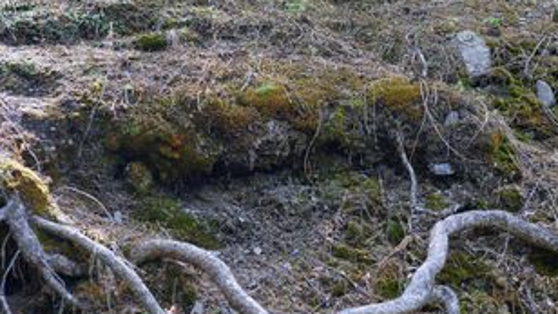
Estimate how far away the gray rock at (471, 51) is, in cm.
595.3
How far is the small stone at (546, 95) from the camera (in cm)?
589.5
